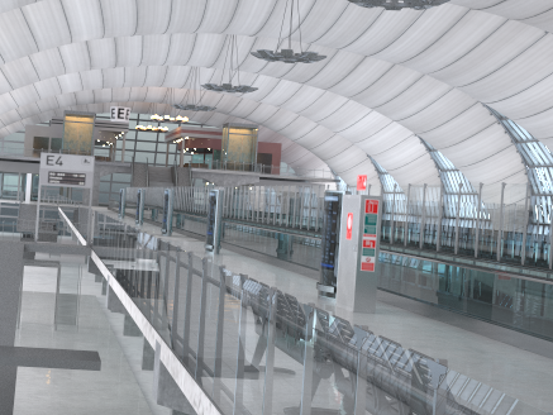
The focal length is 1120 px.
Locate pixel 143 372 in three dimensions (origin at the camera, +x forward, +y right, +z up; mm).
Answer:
(42002, -4987, -6204)

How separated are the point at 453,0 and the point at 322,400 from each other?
162 ft

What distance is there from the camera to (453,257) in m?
20.7

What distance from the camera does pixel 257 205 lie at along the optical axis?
40525mm

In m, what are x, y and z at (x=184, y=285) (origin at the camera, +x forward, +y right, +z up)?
(10.93, -0.90, -0.76)

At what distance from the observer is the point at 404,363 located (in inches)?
174

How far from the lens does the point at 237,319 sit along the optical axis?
7979 millimetres

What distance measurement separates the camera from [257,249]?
32035 mm

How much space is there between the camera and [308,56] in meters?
58.1

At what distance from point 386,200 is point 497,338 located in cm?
1068

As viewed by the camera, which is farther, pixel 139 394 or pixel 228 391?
pixel 139 394

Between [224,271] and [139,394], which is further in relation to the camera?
[139,394]

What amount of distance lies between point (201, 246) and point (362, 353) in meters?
32.9

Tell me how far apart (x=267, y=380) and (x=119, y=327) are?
4959 cm

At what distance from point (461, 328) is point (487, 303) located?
769 mm

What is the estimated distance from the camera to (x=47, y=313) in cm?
5817

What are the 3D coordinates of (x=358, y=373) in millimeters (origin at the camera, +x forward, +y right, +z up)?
(4997, 352, -725)

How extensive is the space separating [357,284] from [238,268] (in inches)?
361

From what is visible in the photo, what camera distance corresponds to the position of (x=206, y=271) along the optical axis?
31.3 ft

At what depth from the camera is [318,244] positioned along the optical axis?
2524 centimetres
